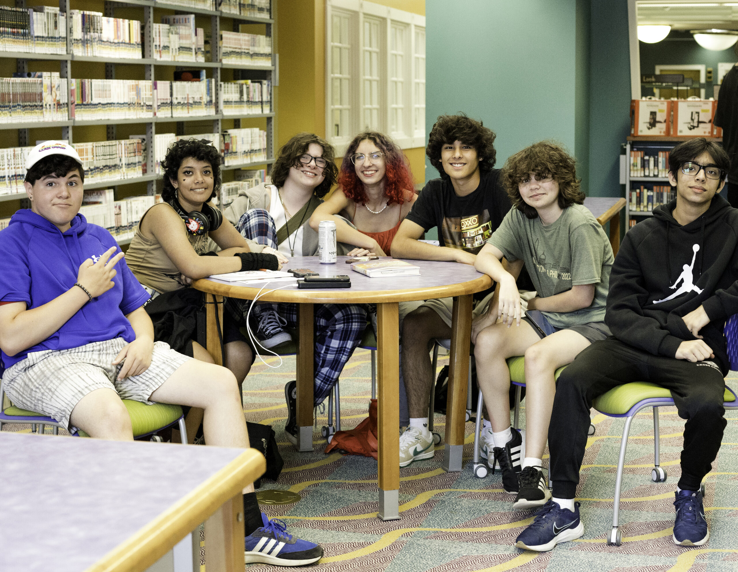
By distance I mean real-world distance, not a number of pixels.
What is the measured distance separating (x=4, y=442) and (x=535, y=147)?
194cm

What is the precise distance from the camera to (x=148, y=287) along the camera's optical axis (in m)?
2.73

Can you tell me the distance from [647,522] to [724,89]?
3.65 meters

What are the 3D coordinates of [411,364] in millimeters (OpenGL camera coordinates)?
(152, -280, -2904)

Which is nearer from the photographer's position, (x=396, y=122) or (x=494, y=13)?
(x=494, y=13)

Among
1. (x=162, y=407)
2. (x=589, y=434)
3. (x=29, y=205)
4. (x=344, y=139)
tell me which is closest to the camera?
(x=162, y=407)

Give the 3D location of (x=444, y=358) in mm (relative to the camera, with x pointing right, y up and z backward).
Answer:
(403, -384, -4320)

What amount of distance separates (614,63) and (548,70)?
3.90 ft

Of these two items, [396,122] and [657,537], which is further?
[396,122]

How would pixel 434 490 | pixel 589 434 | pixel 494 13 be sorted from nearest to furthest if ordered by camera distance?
pixel 434 490, pixel 589 434, pixel 494 13

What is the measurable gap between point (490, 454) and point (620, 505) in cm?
47

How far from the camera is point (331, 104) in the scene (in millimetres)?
8148

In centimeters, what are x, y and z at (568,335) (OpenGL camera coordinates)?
(62, -15, -250)

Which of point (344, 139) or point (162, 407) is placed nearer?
point (162, 407)

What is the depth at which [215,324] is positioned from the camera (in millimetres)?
2617

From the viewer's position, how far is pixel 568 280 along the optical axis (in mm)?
2605

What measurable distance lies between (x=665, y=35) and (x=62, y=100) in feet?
14.3

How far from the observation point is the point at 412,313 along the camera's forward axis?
2.92 meters

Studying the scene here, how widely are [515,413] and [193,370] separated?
1.25m

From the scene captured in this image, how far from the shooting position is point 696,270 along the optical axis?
7.93 feet

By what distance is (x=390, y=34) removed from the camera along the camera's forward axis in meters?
10.3

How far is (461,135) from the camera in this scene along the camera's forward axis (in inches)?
116

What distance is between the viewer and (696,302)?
2.38m
